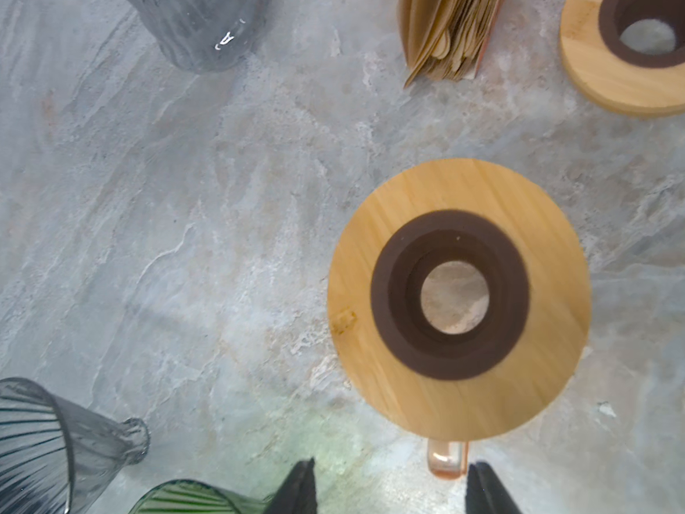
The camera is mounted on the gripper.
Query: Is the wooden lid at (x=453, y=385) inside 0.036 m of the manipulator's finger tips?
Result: no
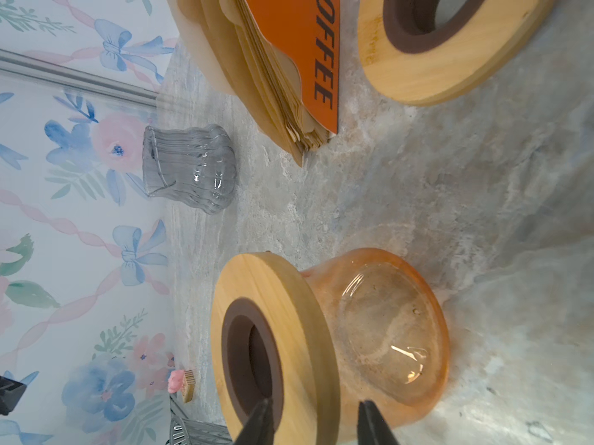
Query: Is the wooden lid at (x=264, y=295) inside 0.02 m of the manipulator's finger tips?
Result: no
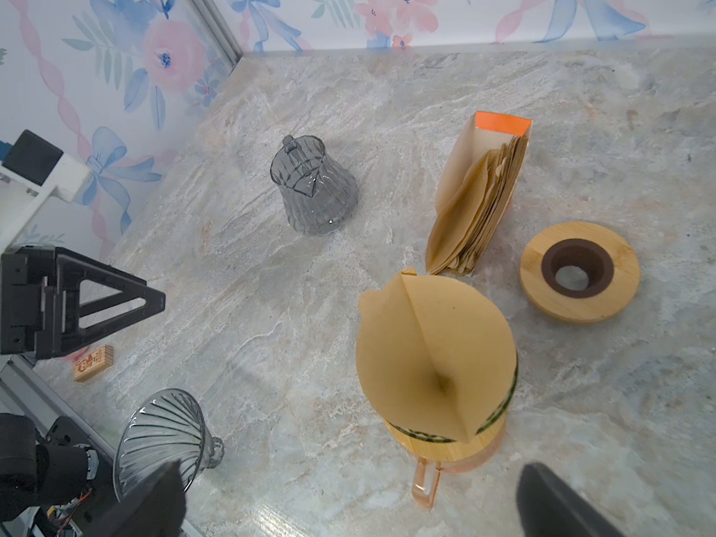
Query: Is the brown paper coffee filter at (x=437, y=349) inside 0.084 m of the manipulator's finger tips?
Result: no
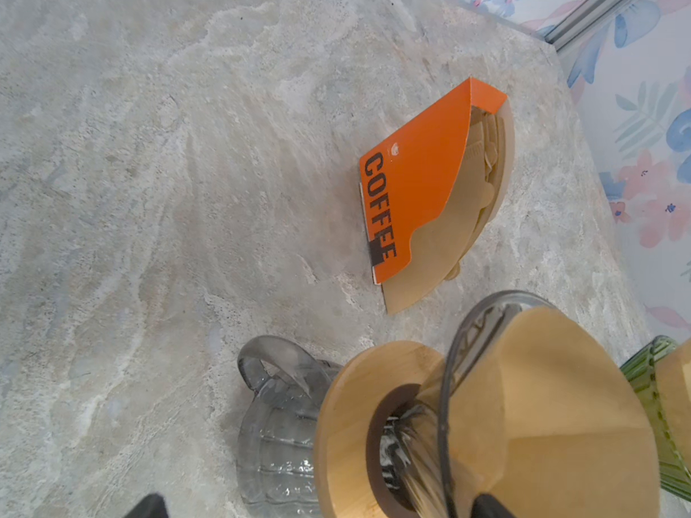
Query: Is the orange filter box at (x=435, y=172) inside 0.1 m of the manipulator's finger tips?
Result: no
